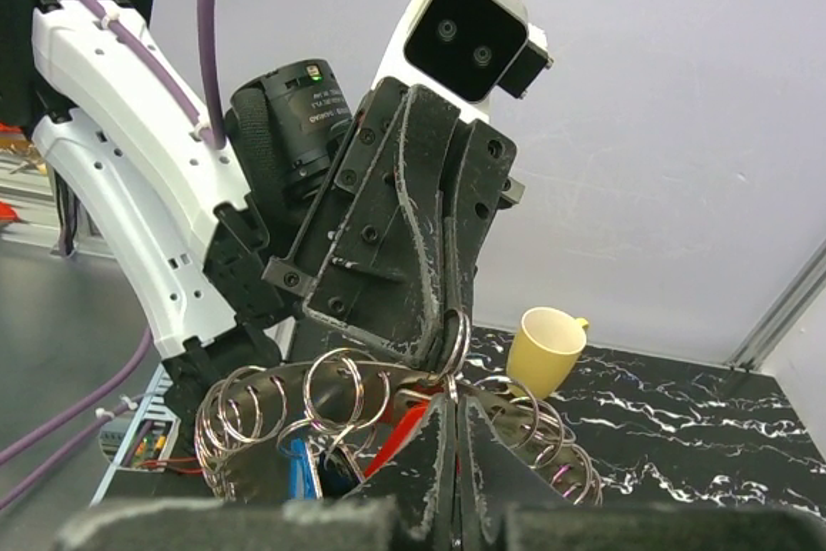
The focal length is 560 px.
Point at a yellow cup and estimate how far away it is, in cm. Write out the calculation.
Position in the image: (549, 341)
Edges: (513, 341), (573, 363)
Size in pixels = sqrt((573 - 513)^2 + (363 - 341)^2) = 64 px
Physical size ≈ 7.5 cm
Distance from the camera = focal length * physical size / size in pixels = 560 * 7.5 / 64 = 65.6 cm
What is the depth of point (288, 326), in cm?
70.4
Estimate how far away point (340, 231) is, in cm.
21.2
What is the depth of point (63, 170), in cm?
41.6
